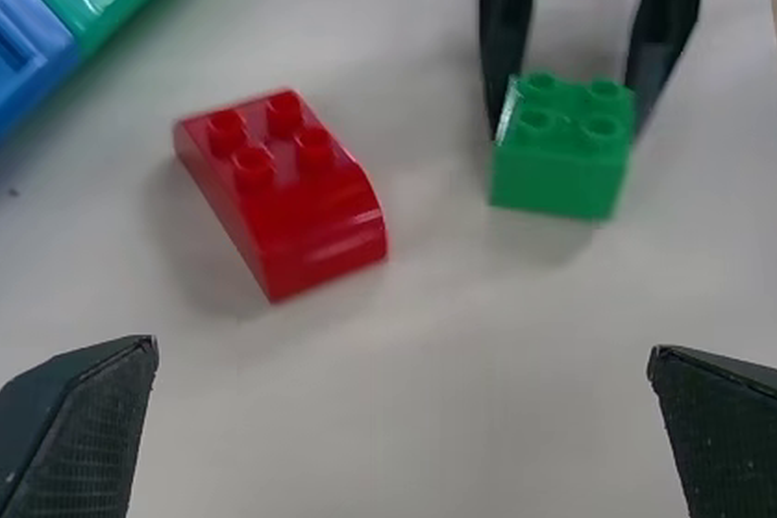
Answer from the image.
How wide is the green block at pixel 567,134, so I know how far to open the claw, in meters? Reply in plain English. A grasp on the green block at pixel 567,134 requires a jaw opening of about 0.033 meters.
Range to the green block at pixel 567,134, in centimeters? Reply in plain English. From where the picture was taken, the green block at pixel 567,134 is about 18.4 centimeters away.
